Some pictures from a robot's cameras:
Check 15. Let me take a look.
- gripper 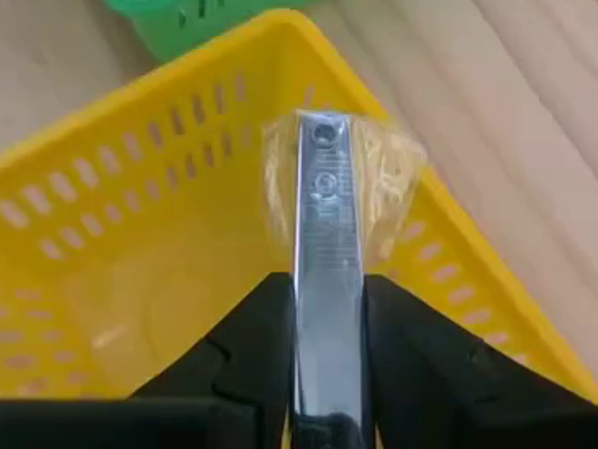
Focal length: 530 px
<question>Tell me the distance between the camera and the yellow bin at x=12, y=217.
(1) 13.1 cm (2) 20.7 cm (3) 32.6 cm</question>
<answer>(1) 13.1 cm</answer>
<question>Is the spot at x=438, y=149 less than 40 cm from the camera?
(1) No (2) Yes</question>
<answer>(2) Yes</answer>
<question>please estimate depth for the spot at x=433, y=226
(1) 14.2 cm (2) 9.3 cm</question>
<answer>(1) 14.2 cm</answer>
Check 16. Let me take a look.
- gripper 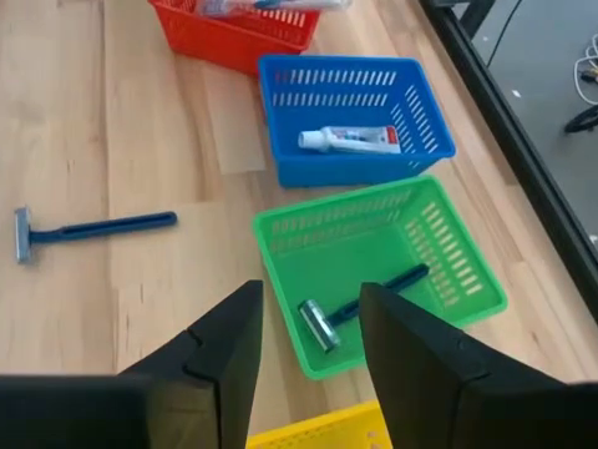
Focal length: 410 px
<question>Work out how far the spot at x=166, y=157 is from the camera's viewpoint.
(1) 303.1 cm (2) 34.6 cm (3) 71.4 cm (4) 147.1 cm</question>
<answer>(2) 34.6 cm</answer>
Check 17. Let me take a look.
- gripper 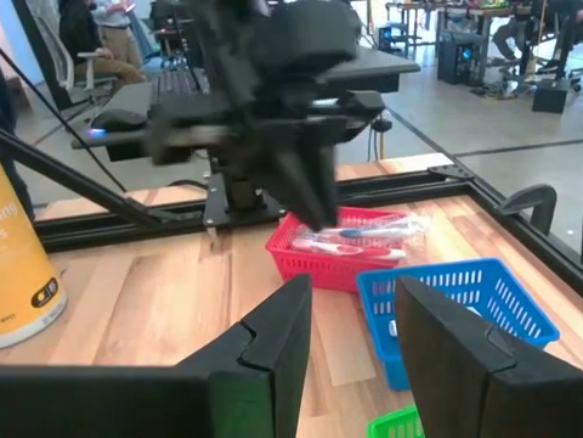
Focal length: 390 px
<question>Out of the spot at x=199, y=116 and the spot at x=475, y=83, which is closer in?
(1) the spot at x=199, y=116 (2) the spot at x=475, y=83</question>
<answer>(1) the spot at x=199, y=116</answer>
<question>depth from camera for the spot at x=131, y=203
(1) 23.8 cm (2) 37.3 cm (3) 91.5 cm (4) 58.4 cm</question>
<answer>(4) 58.4 cm</answer>
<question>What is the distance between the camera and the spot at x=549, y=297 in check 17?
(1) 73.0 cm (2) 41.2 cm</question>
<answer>(2) 41.2 cm</answer>
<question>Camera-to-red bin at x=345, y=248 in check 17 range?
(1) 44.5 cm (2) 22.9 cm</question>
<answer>(1) 44.5 cm</answer>
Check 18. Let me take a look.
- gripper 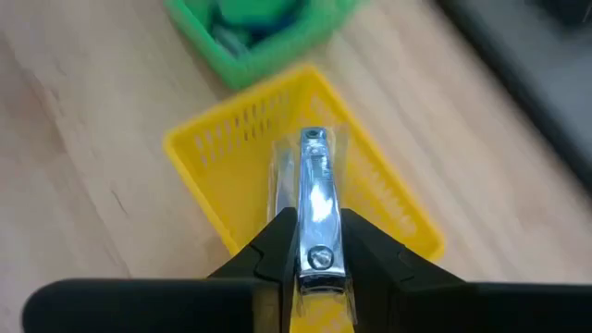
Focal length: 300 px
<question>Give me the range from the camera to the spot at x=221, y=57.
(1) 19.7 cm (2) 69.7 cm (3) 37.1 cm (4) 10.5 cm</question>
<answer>(1) 19.7 cm</answer>
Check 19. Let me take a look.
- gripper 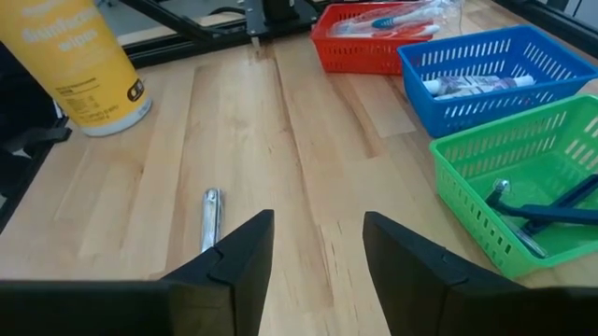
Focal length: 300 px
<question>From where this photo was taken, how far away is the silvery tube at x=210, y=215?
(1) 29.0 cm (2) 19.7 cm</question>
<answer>(1) 29.0 cm</answer>
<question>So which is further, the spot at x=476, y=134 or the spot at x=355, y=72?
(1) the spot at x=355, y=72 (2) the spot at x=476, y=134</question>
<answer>(1) the spot at x=355, y=72</answer>
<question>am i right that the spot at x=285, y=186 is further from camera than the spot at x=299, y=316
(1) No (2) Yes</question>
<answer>(2) Yes</answer>
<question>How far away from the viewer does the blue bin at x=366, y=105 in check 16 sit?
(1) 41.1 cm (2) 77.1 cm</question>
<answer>(1) 41.1 cm</answer>
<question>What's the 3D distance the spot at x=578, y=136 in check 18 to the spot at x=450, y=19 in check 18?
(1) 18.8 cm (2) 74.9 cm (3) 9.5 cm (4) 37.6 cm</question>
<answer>(1) 18.8 cm</answer>
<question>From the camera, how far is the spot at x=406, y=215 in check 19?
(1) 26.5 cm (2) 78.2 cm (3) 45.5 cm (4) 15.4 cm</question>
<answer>(1) 26.5 cm</answer>
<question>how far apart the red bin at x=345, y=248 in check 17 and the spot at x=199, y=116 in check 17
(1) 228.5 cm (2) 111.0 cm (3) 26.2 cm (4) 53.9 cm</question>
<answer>(3) 26.2 cm</answer>
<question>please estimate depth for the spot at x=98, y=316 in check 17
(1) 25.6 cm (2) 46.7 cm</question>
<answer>(2) 46.7 cm</answer>
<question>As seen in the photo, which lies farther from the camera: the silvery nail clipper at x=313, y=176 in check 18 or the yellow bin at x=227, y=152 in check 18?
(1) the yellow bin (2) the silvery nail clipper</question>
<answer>(1) the yellow bin</answer>
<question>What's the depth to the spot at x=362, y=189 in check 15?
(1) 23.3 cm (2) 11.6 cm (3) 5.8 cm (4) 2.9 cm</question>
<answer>(2) 11.6 cm</answer>
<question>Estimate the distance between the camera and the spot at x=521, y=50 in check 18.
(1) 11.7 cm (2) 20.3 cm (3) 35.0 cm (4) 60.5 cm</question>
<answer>(3) 35.0 cm</answer>
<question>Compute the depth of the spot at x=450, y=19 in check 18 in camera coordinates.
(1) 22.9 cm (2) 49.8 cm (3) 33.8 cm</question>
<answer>(3) 33.8 cm</answer>
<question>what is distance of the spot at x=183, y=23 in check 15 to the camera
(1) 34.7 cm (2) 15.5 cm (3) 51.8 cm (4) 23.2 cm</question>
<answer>(2) 15.5 cm</answer>
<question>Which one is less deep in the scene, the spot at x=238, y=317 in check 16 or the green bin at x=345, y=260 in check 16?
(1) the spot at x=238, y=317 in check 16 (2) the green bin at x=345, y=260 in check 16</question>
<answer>(1) the spot at x=238, y=317 in check 16</answer>
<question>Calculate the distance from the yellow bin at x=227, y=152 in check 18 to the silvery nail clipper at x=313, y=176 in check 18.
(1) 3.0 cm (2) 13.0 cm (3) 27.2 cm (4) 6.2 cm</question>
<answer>(2) 13.0 cm</answer>
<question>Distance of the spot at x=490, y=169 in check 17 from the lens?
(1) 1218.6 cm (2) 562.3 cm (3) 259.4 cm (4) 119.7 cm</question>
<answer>(3) 259.4 cm</answer>
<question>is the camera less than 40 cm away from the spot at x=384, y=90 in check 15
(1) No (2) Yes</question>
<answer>(2) Yes</answer>
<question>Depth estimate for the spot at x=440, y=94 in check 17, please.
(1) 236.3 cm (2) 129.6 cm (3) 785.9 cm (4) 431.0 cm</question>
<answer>(4) 431.0 cm</answer>
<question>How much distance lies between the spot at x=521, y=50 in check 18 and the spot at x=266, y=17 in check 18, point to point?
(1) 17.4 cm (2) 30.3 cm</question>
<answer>(2) 30.3 cm</answer>
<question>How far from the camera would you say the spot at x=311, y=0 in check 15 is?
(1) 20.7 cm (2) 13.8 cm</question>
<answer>(1) 20.7 cm</answer>
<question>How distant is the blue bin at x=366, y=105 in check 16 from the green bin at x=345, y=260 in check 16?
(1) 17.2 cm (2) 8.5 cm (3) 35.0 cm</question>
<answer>(1) 17.2 cm</answer>
